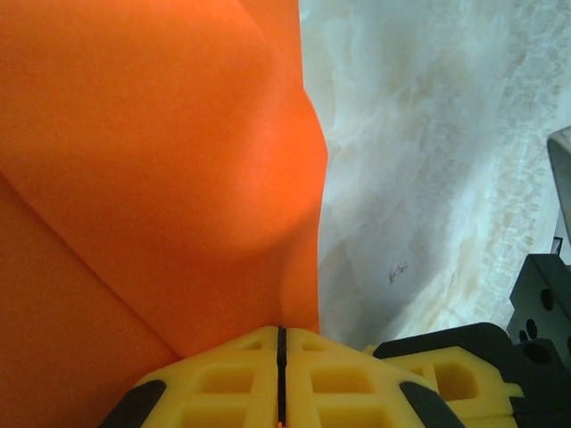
(1) Quick sanity check: the surface at (483, 108) more than 230 millimetres out from the camera? (yes/no)
Solution: No
(2) Find the distance between the surface at (153, 310) and the camera. I need it in mm. Tell me briefly.
Solution: The surface at (153, 310) is at a depth of 68 millimetres.
(3) What is the depth value of the surface at (412, 356)? I need it in mm. Answer in a sentence.
Solution: From the lens, the surface at (412, 356) is about 107 millimetres away.
(4) How far is the surface at (262, 333) from where the picture was taken? I need it in mm. Answer in a sentence.
Solution: Along the camera's viewing axis, the surface at (262, 333) is 85 millimetres out.
(5) Give an estimate of the distance between the surface at (153, 310) and the surface at (371, 119). I need it in mm. Answer in a sentence.
Solution: The 3D distance between the surface at (153, 310) and the surface at (371, 119) comes to 82 millimetres.
(6) how far past the surface at (292, 229) is the surface at (371, 119), depth-wise
I need it in mm. Answer in a sentence.
Solution: In this image, the surface at (371, 119) is behind the surface at (292, 229) by roughly 20 millimetres.
(7) How far is the surface at (29, 161) from me, looking through this camera? I need it in mm. Answer in a sentence.
Solution: The image puts the surface at (29, 161) at a depth of 50 millimetres.
